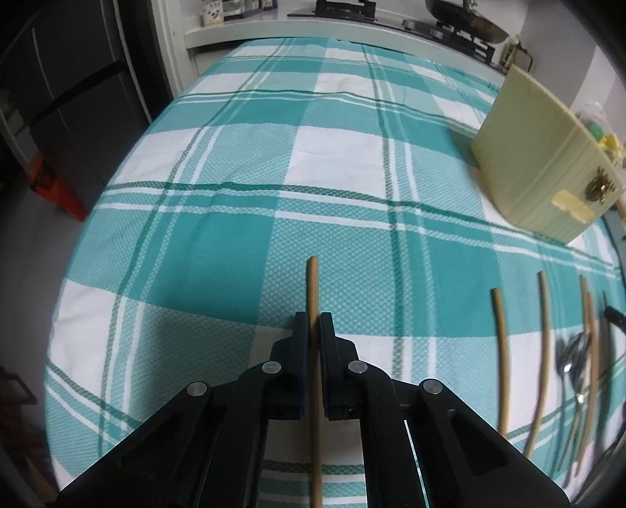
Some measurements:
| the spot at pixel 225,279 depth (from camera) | 13.5 centimetres |
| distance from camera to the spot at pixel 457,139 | 22.0 centimetres |
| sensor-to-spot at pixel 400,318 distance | 12.9 centimetres |
